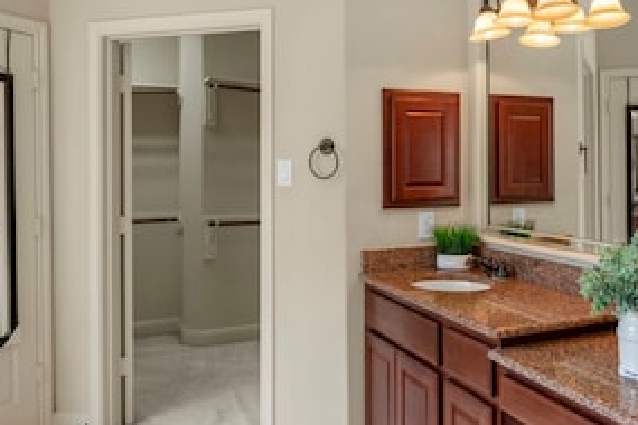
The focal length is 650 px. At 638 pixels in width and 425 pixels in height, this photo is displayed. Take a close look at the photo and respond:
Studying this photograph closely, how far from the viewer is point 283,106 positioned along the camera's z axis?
3082mm

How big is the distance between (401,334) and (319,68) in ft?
4.12

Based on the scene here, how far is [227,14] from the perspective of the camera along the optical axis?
3.17m

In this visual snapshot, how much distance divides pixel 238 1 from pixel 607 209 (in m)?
1.98

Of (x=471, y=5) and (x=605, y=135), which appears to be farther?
(x=471, y=5)

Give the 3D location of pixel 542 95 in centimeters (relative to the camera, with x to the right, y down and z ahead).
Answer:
(97, -51, 264)

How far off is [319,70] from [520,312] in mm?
1469

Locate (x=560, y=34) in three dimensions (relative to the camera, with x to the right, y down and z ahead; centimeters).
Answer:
(97, -71, 241)

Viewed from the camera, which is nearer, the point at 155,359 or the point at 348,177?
the point at 348,177

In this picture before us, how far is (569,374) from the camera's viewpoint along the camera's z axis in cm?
162

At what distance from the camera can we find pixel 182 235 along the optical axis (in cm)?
529

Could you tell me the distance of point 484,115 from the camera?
9.82ft

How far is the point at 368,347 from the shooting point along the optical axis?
3015 millimetres

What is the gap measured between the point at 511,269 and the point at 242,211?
286 centimetres

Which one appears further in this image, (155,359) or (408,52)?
(155,359)

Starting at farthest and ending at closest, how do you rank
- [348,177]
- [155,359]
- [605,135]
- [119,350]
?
1. [155,359]
2. [119,350]
3. [348,177]
4. [605,135]

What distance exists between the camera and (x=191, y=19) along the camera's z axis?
3265mm

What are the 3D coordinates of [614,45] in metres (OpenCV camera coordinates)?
(1.05, -0.59, 2.10)

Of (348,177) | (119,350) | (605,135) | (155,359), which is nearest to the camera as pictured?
(605,135)

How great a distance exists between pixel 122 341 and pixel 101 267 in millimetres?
436

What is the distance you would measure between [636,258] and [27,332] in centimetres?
310

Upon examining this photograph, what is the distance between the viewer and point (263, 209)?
318cm

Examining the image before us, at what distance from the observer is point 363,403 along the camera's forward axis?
3.06 meters
